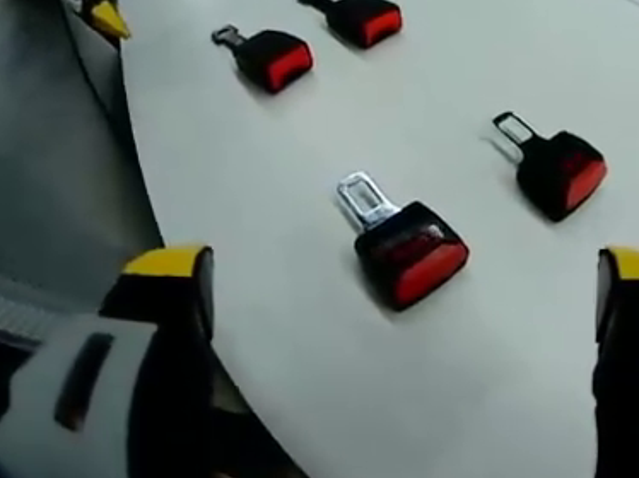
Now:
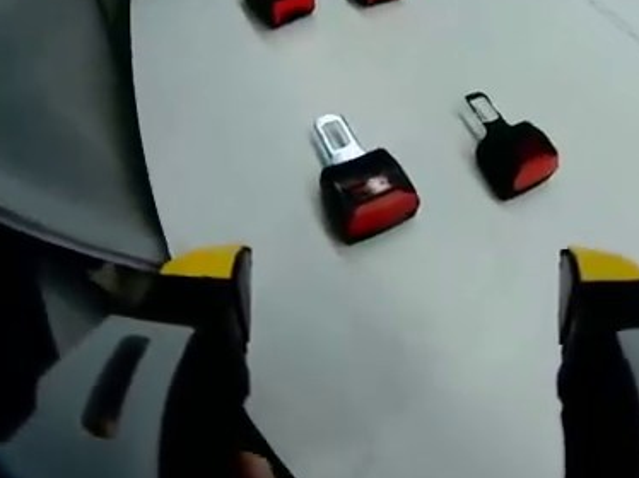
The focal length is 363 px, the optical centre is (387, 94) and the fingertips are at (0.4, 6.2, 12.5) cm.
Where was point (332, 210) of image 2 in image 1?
[376, 279]
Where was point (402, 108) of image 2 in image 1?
[425, 147]
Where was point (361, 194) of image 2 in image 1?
[404, 257]
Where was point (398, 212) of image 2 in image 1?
[448, 266]
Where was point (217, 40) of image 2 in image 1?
[219, 118]
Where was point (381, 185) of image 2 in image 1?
[424, 242]
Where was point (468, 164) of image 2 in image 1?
[511, 191]
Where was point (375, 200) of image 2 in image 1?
[420, 260]
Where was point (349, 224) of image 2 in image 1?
[397, 290]
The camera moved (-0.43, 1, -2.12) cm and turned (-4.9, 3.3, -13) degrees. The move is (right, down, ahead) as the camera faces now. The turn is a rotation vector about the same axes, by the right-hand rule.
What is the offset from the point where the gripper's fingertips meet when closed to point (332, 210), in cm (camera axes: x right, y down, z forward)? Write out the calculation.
In image 1: (376, 279)
Lens distortion: too large to triangulate
Depth by eye ≈ 20.5 cm
Right of the camera ≈ -3.3 cm
Down from the camera ≈ 6.9 cm
From the fingertips = (right, down, depth) - fingertips = (-3.3, 6.9, 20.5) - (0.4, 6.2, 12.5) = (-3.7, 0.7, 8.0) cm
Between the fingers? no
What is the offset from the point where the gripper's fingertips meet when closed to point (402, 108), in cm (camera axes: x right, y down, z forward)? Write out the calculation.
In image 1: (425, 147)
Lens distortion: too large to triangulate
Depth by eye ≈ 27.8 cm
Right of the camera = (x - centre x) × depth / focal length = (402 - 387) × 27.8 / 363 = 1.1 cm
Down from the camera = (y - centre y) × depth / focal length = (108 - 94) × 27.8 / 363 = 1.1 cm
From the fingertips = (right, down, depth) - fingertips = (1.1, 1.1, 27.8) - (0.4, 6.2, 12.5) = (0.7, -5.1, 15.3) cm
Between the fingers? no
